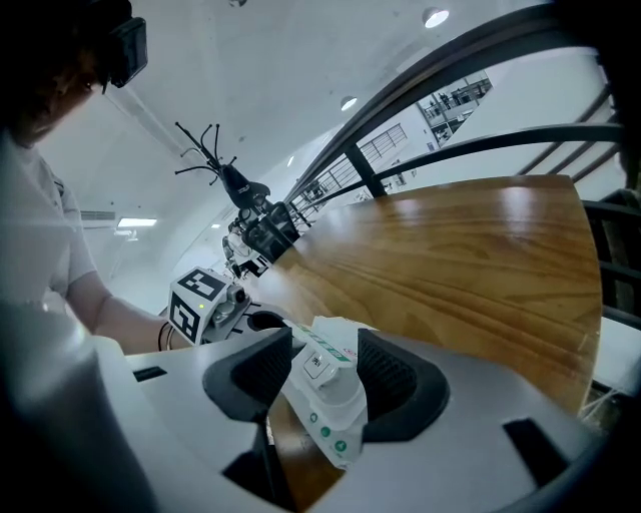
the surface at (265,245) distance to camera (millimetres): 1291
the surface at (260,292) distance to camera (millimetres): 626
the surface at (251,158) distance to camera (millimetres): 3517
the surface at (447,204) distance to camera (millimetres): 248
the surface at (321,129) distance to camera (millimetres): 3989
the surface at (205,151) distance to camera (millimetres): 650
